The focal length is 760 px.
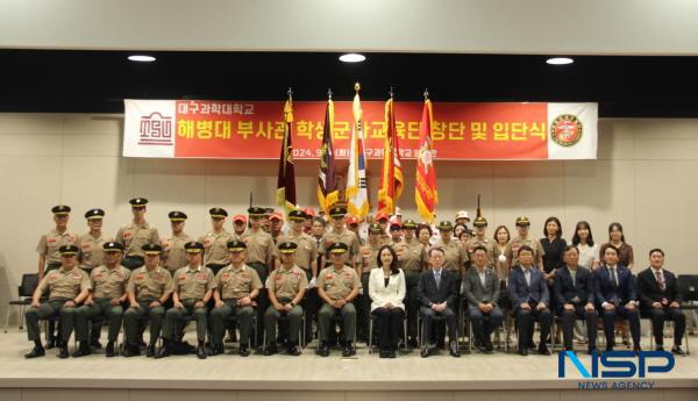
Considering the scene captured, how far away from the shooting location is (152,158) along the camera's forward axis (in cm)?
1141

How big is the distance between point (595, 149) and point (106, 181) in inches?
283

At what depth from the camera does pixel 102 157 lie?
11.4 metres

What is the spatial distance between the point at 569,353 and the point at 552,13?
10.0ft

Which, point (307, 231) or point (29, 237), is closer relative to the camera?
point (307, 231)

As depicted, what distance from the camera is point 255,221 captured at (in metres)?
8.72

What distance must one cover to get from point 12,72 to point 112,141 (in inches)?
65.6

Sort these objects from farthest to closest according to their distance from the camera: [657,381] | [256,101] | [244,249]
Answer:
[256,101], [244,249], [657,381]

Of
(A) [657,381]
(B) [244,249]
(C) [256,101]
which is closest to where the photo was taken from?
(A) [657,381]

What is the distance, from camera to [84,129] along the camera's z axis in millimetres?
11398

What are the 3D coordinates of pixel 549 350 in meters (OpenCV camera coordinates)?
(2.12, 1.59, 7.99)

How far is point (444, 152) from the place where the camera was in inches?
428

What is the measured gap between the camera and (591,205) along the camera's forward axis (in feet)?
37.4

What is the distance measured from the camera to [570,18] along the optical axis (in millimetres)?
6750

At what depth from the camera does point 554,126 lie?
1074 cm

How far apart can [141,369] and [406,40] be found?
12.6 feet

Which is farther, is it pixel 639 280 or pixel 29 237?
pixel 29 237

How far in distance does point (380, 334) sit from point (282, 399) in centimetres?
184

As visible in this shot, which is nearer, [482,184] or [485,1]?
[485,1]

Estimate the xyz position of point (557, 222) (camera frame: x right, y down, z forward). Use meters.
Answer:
(2.45, 0.26, 8.85)

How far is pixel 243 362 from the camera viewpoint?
7418 mm

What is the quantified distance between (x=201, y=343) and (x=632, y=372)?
411 cm

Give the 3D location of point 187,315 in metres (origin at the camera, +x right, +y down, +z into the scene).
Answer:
(-1.70, 1.21, 7.96)
